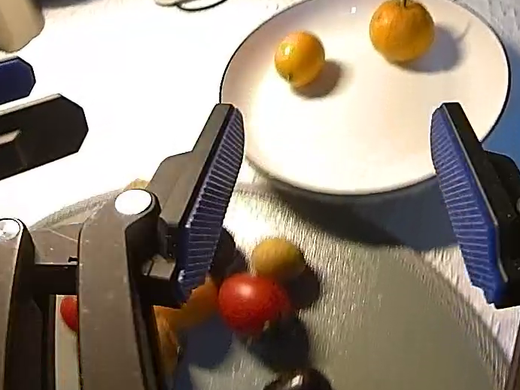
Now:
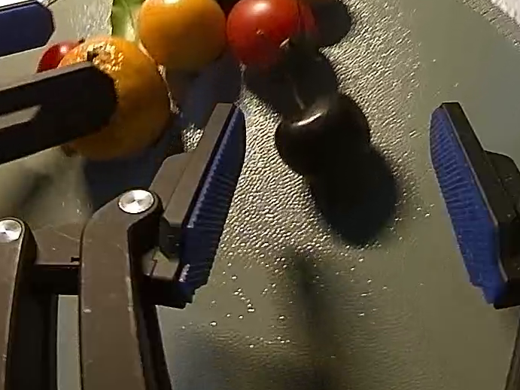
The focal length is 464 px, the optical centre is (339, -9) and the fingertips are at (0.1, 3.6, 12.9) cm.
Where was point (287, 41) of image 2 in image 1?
[267, 323]
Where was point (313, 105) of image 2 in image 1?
[290, 379]
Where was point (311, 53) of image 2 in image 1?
[287, 327]
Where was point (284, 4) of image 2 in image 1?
[264, 291]
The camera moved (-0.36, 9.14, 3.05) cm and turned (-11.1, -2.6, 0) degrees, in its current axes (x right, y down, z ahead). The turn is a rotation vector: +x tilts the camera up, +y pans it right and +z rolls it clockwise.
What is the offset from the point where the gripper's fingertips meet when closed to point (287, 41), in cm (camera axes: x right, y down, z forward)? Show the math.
Same point in image 1: (267, 323)
Lens distortion: too large to triangulate
Estimated depth ≈ 15.3 cm
Right of the camera = (x - centre x) × depth / focal length = (287 - 339) × 15.3 / 464 = -1.7 cm
Down from the camera = (y - centre y) × depth / focal length = (41 - (-9)) × 15.3 / 464 = 1.6 cm
From the fingertips = (right, down, depth) - fingertips = (-1.7, 1.6, 15.3) - (0.1, 3.6, 12.9) = (-1.8, -2.0, 2.4) cm
Would the fingertips close on that exact spot? no
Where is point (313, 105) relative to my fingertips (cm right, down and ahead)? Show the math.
Same point in image 1: (290, 379)
Lens distortion: too large to triangulate
Estimated depth ≈ 13.4 cm
Right of the camera = (x - centre x) × depth / focal length = (313 - 339) × 13.4 / 464 = -0.8 cm
Down from the camera = (y - centre y) × depth / focal length = (105 - (-9)) × 13.4 / 464 = 3.3 cm
From the fingertips = (right, down, depth) - fingertips = (-0.8, 3.3, 13.4) - (0.1, 3.6, 12.9) = (-0.9, -0.3, 0.5) cm
Would the fingertips close on that exact spot? maybe
